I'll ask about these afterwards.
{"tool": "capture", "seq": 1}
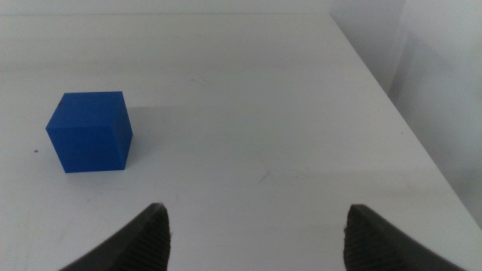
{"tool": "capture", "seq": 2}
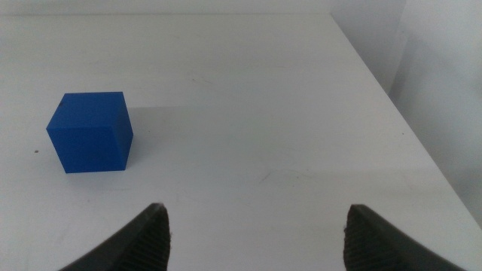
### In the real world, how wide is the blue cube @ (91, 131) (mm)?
Around 73mm, I'd say.

